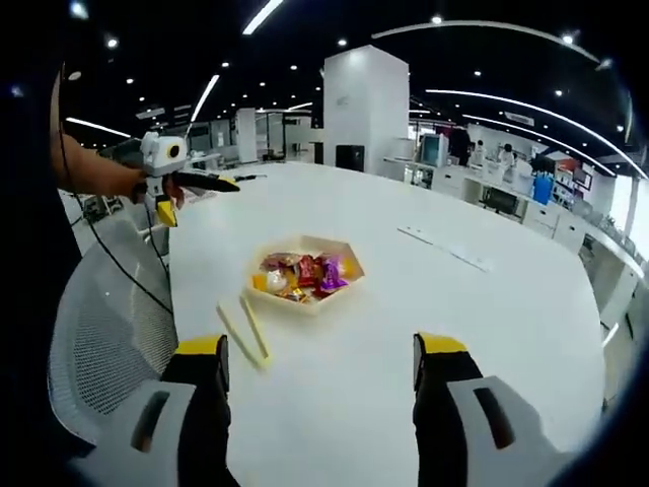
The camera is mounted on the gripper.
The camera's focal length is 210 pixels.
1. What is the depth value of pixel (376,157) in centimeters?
Looks like 288.2 cm.
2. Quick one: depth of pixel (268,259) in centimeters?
Somewhere near 40.0 cm.
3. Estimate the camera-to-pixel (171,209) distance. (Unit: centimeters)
Maybe 25.8 cm.
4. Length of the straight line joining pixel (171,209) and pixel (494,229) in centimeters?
Estimated: 93.0 cm.
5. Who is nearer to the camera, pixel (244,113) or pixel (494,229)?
Pretty sure it's pixel (494,229).
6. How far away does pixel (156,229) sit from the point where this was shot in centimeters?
Maybe 110.3 cm.
